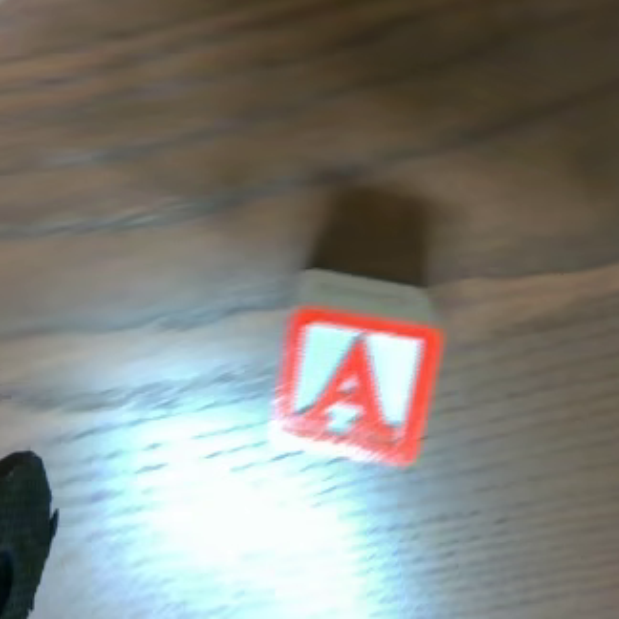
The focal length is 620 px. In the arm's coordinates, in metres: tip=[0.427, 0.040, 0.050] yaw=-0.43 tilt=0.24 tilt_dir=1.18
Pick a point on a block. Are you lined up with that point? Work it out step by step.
Block: pixel (363, 333)
Going straight down, the gripper lands at: (331, 417)
Offset right in the picture ≈ 0.006 m
Offset up in the picture ≈ 0.018 m
Picture right, in the arm's axes = (cos(yaw), sin(yaw)) = (cos(-0.43), sin(-0.43)) = (0.909, -0.417)
Picture up, in the arm's axes = (-sin(yaw), cos(yaw)) = (0.417, 0.909)
Move = offset right × picture right + offset up × picture up = 0.006 × (0.909, -0.417) + 0.018 × (0.417, 0.909) = (0.013, 0.014) m
New position = tip + move = (0.427, 0.040) + (0.013, 0.014) = (0.440, 0.054) m
Length of the move = √(0.013² + 0.014²) = 0.019 m
Lined up (within 0.02 m)? 0.019 < 0.02, so yes
